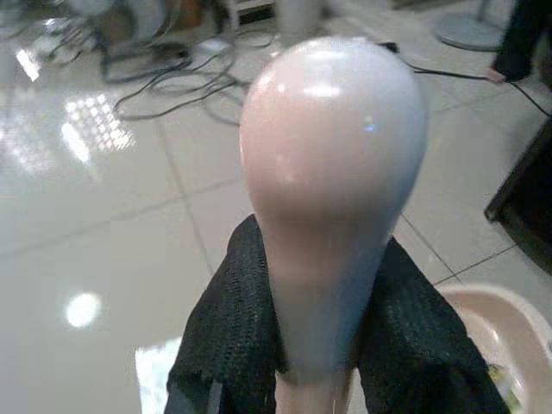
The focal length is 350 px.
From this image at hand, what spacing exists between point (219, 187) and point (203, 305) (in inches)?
38.23

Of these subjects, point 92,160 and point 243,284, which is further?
point 92,160

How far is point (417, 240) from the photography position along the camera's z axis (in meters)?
0.896

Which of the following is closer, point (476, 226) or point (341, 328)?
point (341, 328)

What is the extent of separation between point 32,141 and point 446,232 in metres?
1.310

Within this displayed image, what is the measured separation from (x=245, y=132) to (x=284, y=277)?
0.087 feet

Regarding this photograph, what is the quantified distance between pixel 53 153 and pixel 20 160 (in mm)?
98

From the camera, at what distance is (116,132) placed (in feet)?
3.922

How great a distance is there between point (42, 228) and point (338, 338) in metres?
1.081

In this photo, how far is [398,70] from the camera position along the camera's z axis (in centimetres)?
6.7

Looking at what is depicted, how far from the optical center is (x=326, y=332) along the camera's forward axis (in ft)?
0.208

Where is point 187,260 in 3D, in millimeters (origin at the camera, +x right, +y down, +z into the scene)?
(-226, 125, 871)

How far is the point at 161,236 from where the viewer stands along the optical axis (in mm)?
915

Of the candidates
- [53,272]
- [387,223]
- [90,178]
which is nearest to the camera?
[387,223]

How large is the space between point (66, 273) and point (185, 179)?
38.9 cm

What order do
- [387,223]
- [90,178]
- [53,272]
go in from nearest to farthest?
1. [387,223]
2. [53,272]
3. [90,178]

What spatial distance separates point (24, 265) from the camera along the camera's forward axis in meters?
0.867

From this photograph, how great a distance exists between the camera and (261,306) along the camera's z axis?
0.211 feet

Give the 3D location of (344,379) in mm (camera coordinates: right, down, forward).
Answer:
(15, 40, 84)

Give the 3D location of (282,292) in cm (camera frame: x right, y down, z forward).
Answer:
(0.0, 1.5, 6.2)

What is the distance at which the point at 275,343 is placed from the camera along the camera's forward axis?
6.5 centimetres

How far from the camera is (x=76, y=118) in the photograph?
4.098 feet

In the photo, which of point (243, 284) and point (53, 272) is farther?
point (53, 272)
